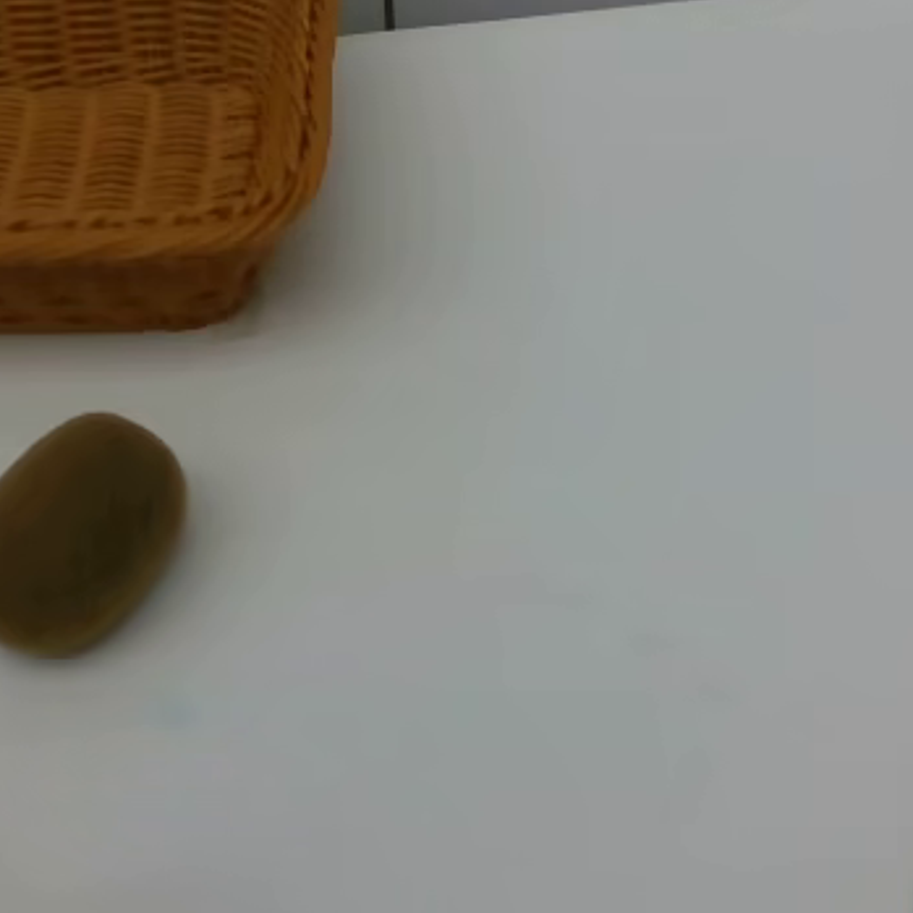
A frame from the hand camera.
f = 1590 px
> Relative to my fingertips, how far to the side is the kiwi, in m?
0.063 m to the left, roughly.
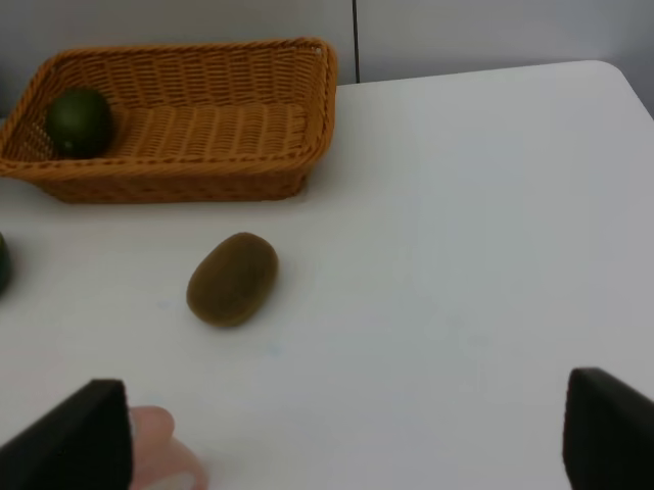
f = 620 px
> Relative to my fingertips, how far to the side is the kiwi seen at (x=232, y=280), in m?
0.064 m to the left, roughly.
